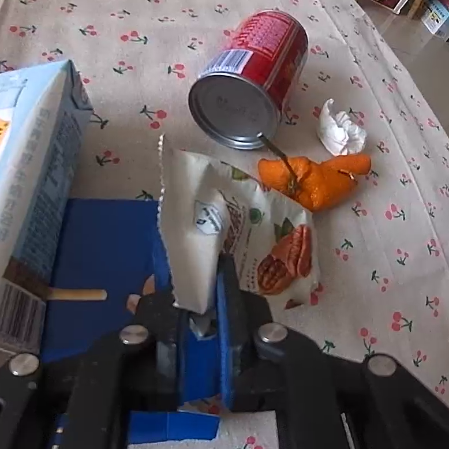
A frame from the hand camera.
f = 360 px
To centre the tissue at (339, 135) in the next shot, should the wrist yaw left or right? Answer: right
If you pull the tissue toward the centre of the photo, on which side of it are you, left or right? Answer: left
